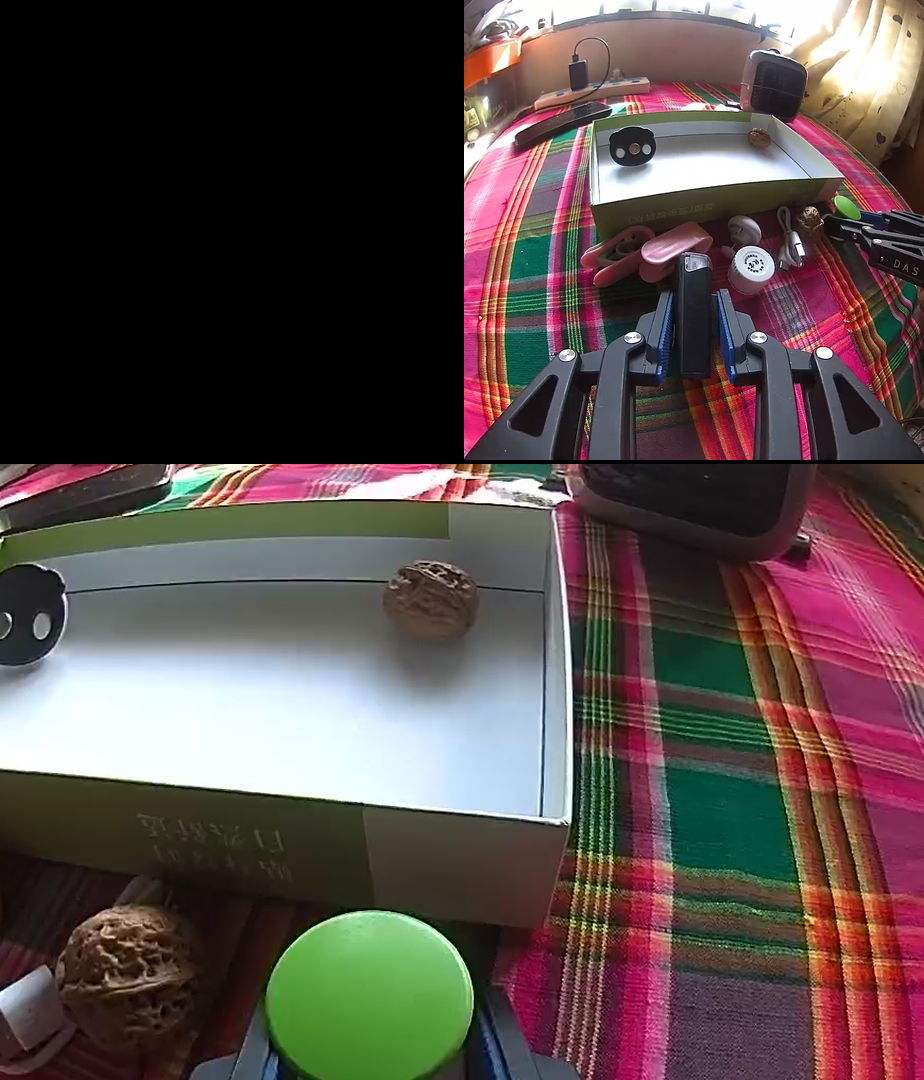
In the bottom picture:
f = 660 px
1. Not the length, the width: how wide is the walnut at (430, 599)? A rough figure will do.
3 cm
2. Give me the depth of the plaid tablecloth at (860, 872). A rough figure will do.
14 cm
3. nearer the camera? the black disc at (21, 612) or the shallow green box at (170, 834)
The shallow green box
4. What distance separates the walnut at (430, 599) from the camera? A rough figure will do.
19 cm
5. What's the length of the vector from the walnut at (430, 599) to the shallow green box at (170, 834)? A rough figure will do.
11 cm
